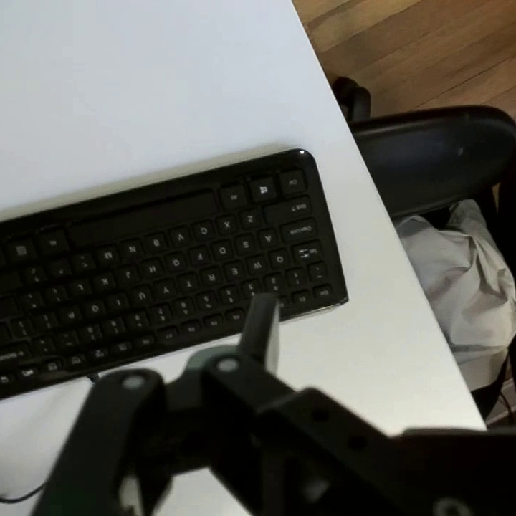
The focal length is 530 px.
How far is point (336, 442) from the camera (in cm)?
8.5
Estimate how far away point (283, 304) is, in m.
0.439
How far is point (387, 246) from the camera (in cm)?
46.3
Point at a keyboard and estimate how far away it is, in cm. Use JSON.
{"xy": [29, 302], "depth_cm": 40.4}
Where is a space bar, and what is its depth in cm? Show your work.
Location: (194, 206)
Edges: (70, 239), (214, 201)
Size in the image = √((214 − 70)² + (239 − 201)²) = 149 px
Real size ≈ 11.2 cm
Distance = focal length × real size / size in the image = 530 × 11.2 / 149 = 39.8 cm
